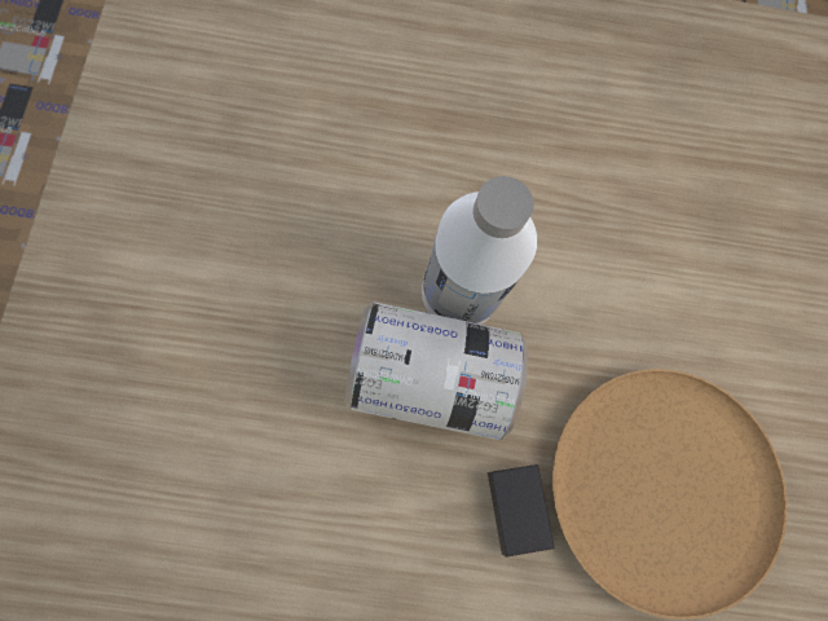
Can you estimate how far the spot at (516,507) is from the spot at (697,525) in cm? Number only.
13.4
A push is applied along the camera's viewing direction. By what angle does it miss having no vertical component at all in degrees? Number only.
74
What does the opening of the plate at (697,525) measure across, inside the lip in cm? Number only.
16.5
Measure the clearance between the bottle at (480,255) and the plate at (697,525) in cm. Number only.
9.0
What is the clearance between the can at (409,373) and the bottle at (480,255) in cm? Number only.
0.4
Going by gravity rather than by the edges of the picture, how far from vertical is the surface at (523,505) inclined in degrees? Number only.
90
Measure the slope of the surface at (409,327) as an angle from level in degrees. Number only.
29
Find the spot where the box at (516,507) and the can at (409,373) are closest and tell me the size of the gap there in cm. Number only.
2.3
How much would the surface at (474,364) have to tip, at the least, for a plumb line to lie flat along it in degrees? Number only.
87
